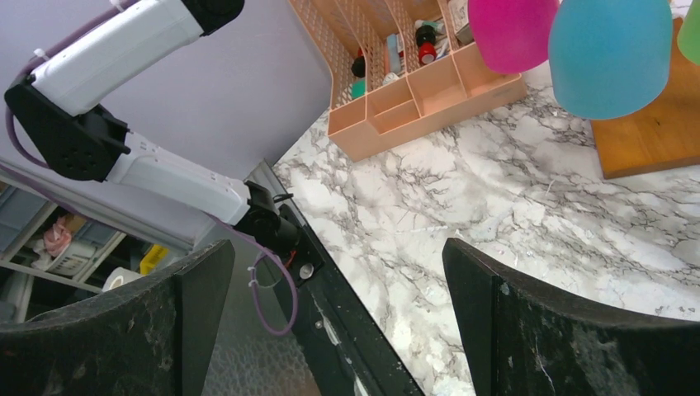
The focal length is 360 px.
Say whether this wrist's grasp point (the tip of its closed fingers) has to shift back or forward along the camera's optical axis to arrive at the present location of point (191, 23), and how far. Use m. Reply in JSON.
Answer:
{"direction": "forward", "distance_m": 0.231}

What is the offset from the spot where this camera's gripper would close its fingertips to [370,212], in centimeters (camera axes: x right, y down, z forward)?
(3.7, 0.2, 47.5)

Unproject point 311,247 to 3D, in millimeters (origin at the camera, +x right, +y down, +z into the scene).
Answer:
(-74, 86, 656)

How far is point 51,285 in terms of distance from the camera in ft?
7.96

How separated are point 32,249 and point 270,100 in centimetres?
216.8

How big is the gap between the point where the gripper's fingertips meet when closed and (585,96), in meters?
0.26

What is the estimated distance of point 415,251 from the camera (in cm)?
53.7

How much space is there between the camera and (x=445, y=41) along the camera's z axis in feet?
2.35

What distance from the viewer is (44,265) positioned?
6.924 ft

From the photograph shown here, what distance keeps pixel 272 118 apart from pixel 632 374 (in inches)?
33.90

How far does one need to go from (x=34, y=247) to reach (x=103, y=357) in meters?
2.71

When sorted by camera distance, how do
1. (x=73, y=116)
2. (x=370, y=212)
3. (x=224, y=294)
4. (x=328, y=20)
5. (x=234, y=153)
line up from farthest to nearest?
(x=234, y=153)
(x=328, y=20)
(x=370, y=212)
(x=73, y=116)
(x=224, y=294)

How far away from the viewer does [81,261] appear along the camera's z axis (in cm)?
222.0

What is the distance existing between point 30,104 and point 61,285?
9.147 feet

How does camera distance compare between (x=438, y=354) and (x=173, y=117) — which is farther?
(x=173, y=117)

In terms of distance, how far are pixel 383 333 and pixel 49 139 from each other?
474 millimetres

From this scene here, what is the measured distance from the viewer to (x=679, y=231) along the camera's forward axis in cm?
37.0

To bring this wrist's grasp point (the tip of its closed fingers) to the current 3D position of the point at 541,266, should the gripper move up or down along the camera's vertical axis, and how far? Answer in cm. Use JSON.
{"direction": "down", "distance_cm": 6.2}

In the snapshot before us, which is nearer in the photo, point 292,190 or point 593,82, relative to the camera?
point 593,82

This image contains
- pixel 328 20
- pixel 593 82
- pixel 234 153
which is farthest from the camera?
pixel 234 153

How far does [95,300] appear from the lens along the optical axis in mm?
85

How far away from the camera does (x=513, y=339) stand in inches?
3.38

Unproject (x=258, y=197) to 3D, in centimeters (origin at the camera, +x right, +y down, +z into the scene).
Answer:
(-15.5, -0.4, 59.6)

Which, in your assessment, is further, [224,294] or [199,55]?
[199,55]

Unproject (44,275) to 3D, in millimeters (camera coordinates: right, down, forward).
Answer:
(-1833, 446, 2105)

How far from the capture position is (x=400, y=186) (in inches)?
24.18

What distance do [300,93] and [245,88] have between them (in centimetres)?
13.2
